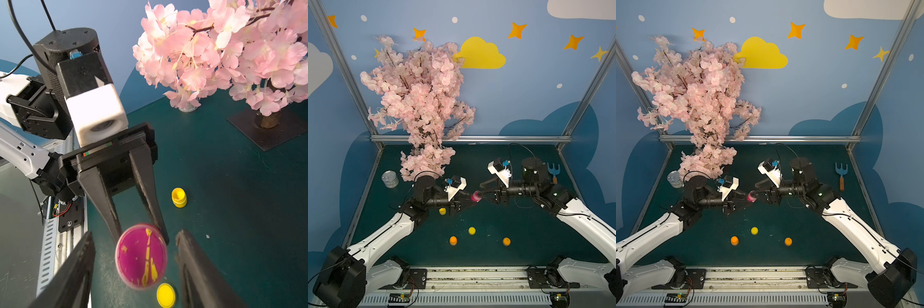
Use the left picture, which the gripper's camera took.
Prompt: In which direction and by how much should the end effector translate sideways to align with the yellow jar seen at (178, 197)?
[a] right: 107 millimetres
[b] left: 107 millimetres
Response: a

